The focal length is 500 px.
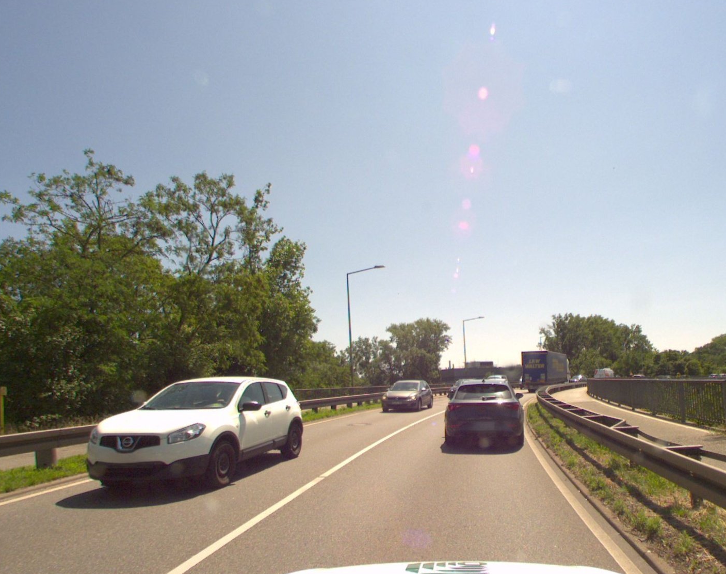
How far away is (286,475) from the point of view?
25.6 ft

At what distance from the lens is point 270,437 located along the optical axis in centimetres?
864

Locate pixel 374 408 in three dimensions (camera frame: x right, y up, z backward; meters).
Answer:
(0.67, -6.01, -24.68)

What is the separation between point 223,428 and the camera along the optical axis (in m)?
7.42

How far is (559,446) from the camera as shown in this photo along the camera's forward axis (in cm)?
847

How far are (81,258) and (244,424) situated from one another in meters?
13.0

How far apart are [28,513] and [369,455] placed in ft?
17.0

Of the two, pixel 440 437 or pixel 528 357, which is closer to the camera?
pixel 440 437

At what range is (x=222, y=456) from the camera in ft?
23.8

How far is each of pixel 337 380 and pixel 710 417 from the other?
2587cm

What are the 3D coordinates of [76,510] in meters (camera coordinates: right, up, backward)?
(-3.39, -2.67, -6.24)

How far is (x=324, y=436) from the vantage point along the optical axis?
13112 mm

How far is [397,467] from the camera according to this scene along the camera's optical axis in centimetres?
809

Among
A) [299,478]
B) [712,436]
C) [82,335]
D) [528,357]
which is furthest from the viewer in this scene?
[528,357]

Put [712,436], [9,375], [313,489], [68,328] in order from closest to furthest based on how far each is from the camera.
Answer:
[313,489]
[712,436]
[9,375]
[68,328]

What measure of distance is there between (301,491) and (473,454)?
3.88 meters

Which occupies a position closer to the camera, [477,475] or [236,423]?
[477,475]

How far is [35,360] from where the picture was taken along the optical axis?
13925 millimetres

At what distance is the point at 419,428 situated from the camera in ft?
48.2

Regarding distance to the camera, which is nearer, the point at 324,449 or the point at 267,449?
the point at 267,449

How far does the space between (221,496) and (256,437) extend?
1701mm

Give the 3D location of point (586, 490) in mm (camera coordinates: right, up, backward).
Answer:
(2661, -2362, -5347)

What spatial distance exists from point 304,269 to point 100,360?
12.5 metres
